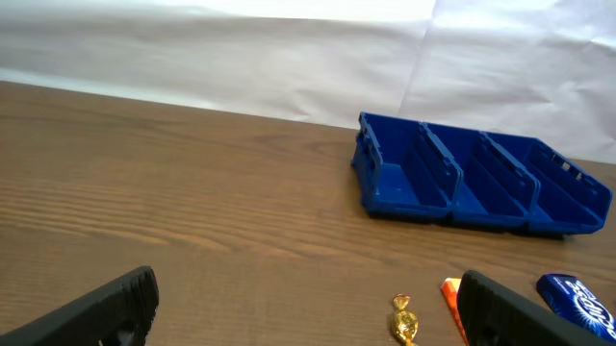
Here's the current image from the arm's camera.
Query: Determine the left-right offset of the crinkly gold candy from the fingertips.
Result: That's 85 mm right.
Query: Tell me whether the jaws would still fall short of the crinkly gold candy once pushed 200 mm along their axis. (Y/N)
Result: N
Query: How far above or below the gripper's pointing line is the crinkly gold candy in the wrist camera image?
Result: Just 167 mm down.
